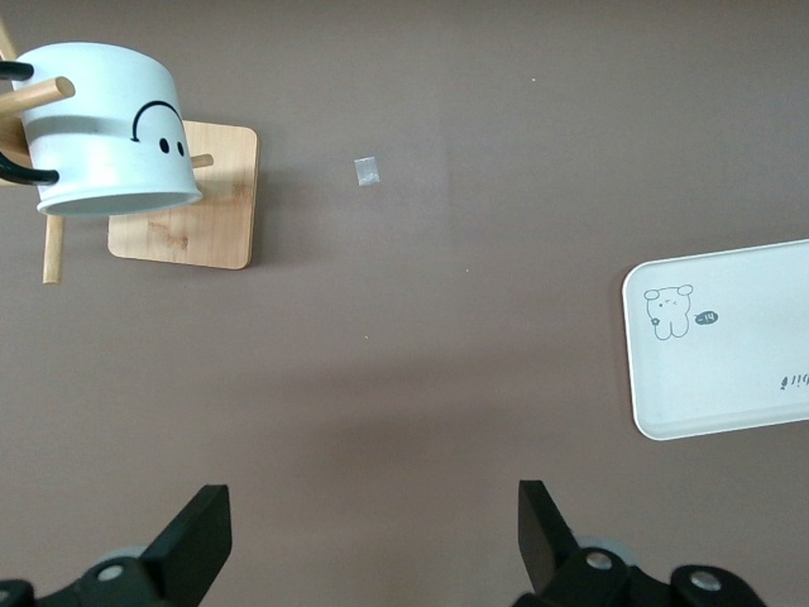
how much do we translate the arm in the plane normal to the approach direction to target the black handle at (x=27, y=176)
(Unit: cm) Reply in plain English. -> To face the black handle at (x=27, y=176) head-on, the hand should translate 19 cm left and 12 cm up.
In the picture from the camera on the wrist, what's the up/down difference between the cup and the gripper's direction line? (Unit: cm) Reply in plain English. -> In the gripper's frame, the cup sits relative to its pointing line, up or down, at 14 cm up.
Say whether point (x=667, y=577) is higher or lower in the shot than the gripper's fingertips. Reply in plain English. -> Point (x=667, y=577) is lower in the shot.
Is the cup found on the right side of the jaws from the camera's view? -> no
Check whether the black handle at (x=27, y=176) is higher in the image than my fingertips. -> Yes.
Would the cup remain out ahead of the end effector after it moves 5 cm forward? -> yes
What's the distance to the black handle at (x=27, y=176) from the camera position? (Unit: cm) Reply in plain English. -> Along the camera's viewing axis, the black handle at (x=27, y=176) is 26 cm out.
